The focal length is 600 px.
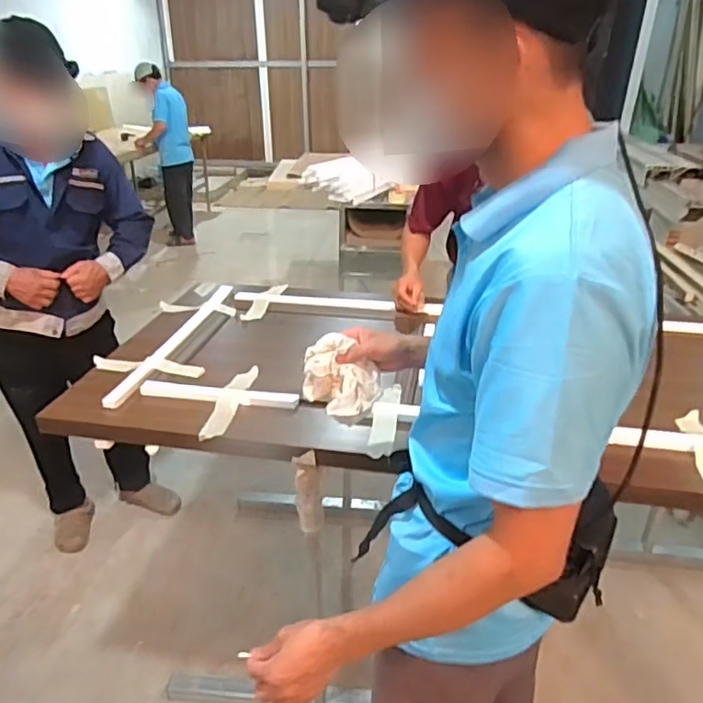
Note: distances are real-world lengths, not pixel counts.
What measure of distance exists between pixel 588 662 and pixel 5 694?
164.4cm

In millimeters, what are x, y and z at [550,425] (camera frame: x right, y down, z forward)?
(174, 65, 521)

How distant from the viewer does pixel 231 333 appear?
161.6 cm

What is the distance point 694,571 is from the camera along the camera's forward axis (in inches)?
76.49

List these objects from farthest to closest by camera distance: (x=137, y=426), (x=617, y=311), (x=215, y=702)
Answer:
(x=215, y=702) → (x=137, y=426) → (x=617, y=311)

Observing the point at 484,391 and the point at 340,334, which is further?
the point at 340,334

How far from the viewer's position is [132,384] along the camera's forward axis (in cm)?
131.1

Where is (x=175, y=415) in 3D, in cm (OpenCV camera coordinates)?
(-36.3, 13.4, 122.0)

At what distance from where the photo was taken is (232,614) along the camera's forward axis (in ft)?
6.130

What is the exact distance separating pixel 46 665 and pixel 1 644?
0.572 ft

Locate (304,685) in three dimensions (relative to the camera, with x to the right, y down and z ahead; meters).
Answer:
(-0.054, 0.386, 0.671)

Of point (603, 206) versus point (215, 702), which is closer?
point (603, 206)

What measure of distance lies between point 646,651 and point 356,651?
137.7 cm

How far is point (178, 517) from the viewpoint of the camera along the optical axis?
7.221 feet

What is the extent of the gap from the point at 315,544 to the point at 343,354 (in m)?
0.539

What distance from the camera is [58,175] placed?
5.479 feet

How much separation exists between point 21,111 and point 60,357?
0.713 m

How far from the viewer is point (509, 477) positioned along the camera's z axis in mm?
539

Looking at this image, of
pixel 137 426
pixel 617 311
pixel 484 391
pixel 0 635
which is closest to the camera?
pixel 617 311

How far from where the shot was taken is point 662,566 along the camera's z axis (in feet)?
6.311

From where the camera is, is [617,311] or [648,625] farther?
[648,625]

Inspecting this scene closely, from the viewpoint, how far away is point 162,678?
5.332ft

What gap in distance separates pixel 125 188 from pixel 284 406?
1.037 meters
